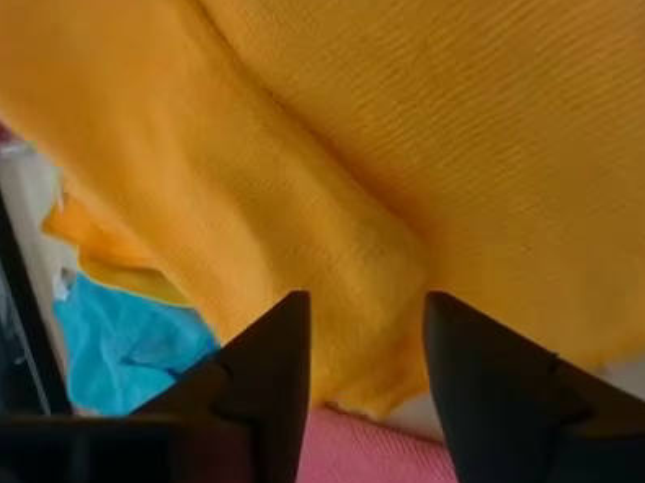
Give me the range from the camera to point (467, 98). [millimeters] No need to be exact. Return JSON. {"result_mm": 112}
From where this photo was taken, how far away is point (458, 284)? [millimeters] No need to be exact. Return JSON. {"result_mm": 139}
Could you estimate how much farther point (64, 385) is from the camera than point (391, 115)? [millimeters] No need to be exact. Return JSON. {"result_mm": 417}
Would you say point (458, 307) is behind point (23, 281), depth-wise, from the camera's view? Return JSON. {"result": false}
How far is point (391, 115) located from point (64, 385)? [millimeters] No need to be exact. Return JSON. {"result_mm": 529}
